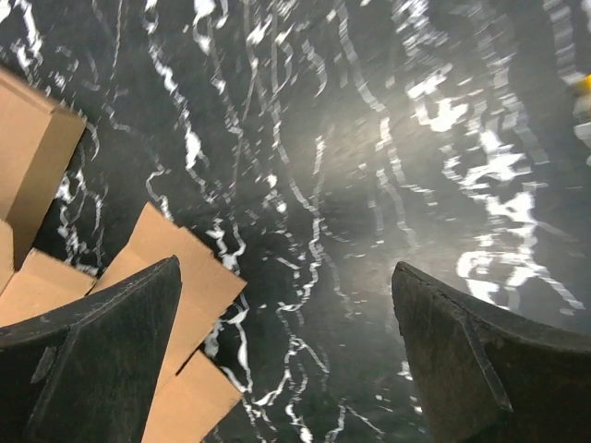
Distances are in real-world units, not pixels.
1. How far are the spot at [169, 276] and the spot at [33, 27] from each other? Use a full sentence.
The distance of the spot at [169, 276] from the spot at [33, 27] is about 28.9 cm.
2. How far are the spot at [481, 108] and the spot at [441, 346] from each other? Use a full sentence.
The distance of the spot at [481, 108] from the spot at [441, 346] is about 21.9 cm.
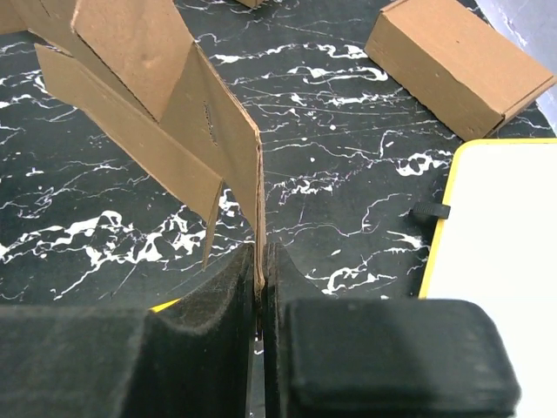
3. How far are the spot at [356, 323] and the spot at [91, 121] from each other? Use a full sentence.
The distance of the spot at [356, 323] from the spot at [91, 121] is about 40.7 cm.
4. How far are the spot at [506, 56] and the spot at [368, 85] from each other? Use a full sentence.
The distance of the spot at [506, 56] from the spot at [368, 85] is about 14.6 cm.
